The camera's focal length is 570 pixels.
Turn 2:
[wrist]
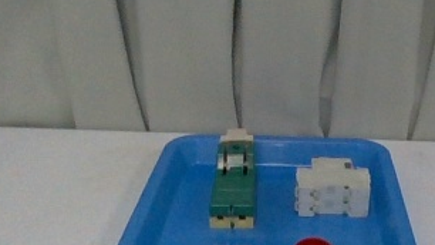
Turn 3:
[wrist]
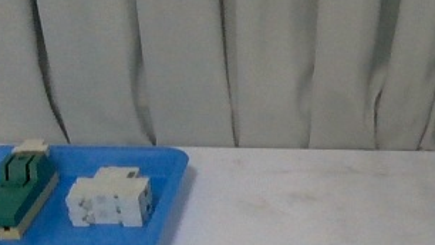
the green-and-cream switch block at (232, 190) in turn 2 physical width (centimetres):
4.2
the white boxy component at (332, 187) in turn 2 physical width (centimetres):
7.5
